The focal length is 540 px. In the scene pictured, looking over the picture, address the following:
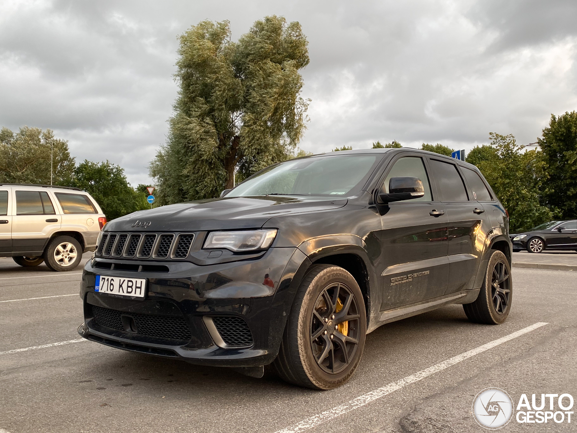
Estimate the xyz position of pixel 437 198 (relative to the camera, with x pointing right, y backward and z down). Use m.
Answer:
(1.38, -4.95, -0.16)

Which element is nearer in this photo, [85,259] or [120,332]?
[120,332]

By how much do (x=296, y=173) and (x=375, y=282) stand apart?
144 centimetres

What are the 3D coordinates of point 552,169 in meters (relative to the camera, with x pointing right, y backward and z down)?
(18.98, -38.50, -3.40)

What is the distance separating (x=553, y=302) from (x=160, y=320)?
5.81m

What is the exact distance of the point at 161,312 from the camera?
10.5ft

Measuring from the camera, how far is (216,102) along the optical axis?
1164 inches

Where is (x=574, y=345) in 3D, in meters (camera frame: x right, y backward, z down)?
(2.46, -4.61, 1.11)

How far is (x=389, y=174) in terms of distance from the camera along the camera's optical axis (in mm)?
4426

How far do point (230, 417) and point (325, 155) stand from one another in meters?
2.71

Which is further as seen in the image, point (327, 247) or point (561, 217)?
point (561, 217)

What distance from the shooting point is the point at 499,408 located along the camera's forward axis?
312 centimetres

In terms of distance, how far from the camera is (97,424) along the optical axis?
9.28 feet

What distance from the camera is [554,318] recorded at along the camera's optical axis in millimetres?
5934

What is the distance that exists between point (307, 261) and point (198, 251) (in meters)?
0.68

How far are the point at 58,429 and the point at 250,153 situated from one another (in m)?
26.9

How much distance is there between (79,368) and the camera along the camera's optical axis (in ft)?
12.8

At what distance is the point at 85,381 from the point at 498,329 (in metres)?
3.87

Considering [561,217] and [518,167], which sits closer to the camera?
[518,167]

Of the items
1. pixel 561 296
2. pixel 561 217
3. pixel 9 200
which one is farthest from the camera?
pixel 561 217

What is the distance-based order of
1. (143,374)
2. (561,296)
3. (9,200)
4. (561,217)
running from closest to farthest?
(143,374) < (561,296) < (9,200) < (561,217)

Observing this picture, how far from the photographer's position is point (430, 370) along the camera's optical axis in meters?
3.88

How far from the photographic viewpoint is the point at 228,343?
10.4 ft
